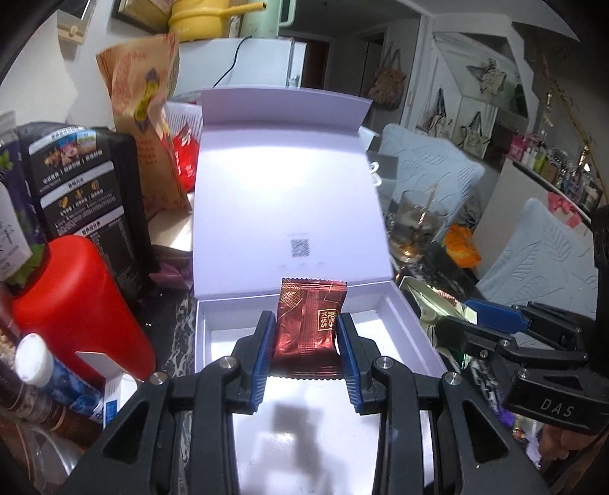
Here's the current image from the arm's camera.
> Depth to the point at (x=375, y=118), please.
199.4 cm
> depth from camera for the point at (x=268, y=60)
60.7 cm
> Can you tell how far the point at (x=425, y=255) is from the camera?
41.9 cm
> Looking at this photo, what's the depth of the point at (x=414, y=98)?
136.4 cm
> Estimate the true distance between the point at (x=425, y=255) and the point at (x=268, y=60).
81.3 cm
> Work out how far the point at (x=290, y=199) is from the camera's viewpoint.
25.3 cm
